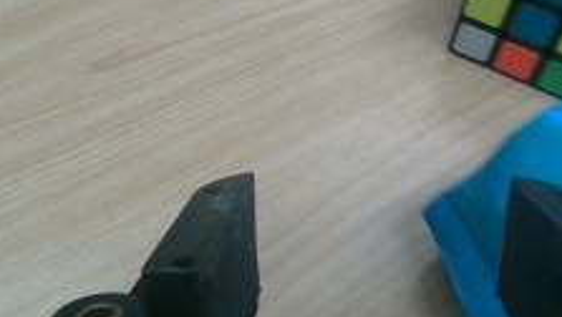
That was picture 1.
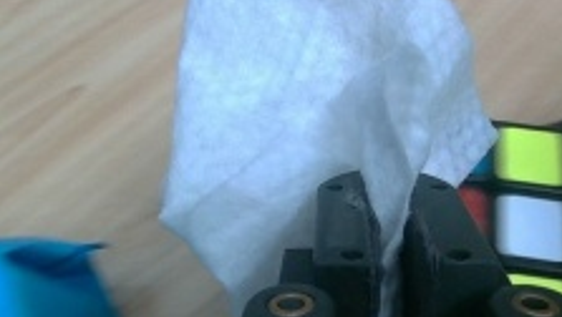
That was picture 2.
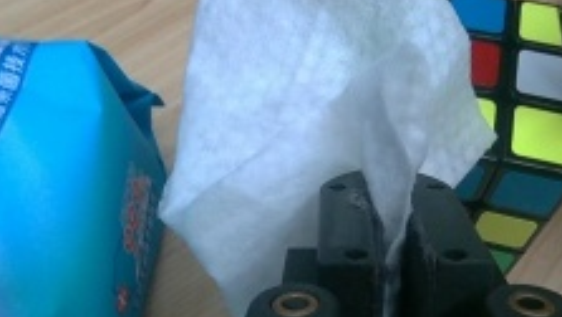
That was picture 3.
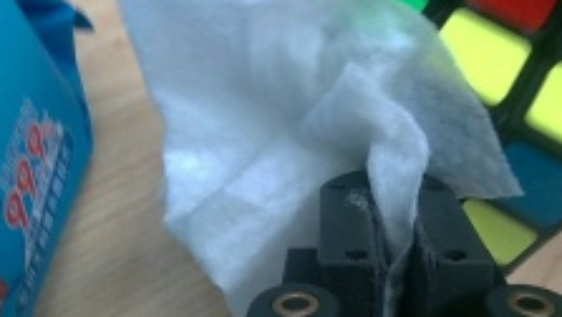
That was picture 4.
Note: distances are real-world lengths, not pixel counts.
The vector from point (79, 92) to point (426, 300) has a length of 10.0 cm.
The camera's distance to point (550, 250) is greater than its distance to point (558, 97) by 4.7 cm.
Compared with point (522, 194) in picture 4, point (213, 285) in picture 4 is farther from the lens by 4.4 cm.
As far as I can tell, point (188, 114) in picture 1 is 21.2 cm from the camera.
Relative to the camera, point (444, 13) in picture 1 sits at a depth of 24.2 cm.
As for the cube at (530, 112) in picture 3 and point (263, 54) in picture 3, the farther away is the cube at (530, 112) in picture 3.
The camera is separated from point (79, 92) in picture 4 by 13.5 cm.
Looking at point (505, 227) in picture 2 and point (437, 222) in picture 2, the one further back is point (505, 227) in picture 2.
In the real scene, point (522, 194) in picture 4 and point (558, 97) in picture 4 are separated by 1.7 cm, point to point.
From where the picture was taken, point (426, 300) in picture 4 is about 6.7 cm away.
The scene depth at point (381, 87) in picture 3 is 8.7 cm.
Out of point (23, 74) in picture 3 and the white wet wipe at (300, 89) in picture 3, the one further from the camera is point (23, 74) in picture 3.
